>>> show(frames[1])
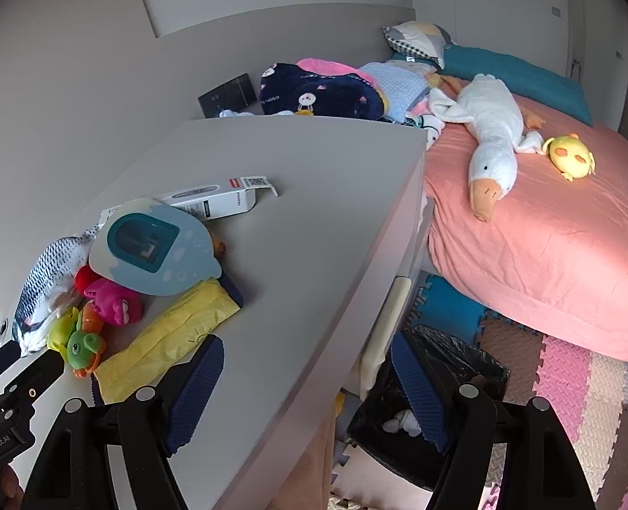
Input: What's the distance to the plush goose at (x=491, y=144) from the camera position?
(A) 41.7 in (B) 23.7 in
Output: B
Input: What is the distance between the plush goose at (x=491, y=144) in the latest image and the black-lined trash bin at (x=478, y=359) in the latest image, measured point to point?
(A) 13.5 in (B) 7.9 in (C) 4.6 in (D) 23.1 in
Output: D
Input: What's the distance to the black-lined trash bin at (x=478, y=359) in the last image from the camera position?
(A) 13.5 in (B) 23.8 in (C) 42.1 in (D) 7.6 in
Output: B
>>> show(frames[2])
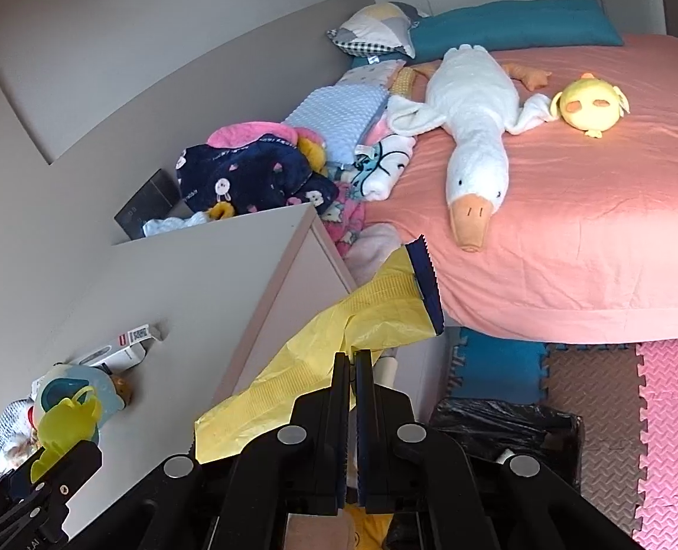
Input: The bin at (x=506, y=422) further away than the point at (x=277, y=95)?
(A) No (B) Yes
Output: A
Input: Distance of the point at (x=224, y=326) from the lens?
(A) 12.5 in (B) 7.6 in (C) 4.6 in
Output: A
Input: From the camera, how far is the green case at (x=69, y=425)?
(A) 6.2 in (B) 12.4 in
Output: A
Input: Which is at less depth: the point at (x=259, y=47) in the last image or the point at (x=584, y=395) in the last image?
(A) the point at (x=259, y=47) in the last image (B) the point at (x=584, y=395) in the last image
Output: B
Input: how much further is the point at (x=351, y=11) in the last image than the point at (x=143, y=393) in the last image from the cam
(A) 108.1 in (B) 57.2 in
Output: B
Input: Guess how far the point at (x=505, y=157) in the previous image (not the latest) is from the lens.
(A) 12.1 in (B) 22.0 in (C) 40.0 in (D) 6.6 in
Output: B
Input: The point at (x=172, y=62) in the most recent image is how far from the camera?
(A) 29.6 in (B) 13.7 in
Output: A
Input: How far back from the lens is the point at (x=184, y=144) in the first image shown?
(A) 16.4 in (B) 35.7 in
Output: A
